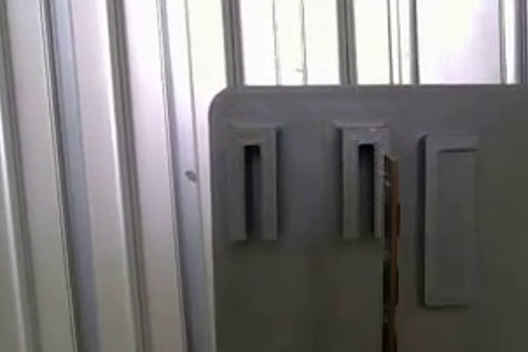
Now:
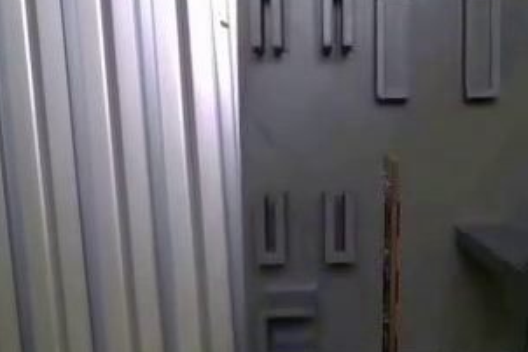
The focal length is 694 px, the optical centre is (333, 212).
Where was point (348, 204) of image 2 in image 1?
out of view
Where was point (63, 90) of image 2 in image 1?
out of view
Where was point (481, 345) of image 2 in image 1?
out of view
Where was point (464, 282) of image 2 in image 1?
out of view
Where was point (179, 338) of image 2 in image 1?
out of view
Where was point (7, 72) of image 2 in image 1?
out of view
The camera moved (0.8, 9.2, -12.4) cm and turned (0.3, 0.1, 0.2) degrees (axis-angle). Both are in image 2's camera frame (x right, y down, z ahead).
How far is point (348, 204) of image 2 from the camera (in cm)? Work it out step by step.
Match in image 1: out of view, so can't triangulate
Estimated depth ≈ 36.8 cm
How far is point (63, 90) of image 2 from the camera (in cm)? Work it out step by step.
Match in image 1: out of view, so can't triangulate
Estimated depth ≈ 36.8 cm
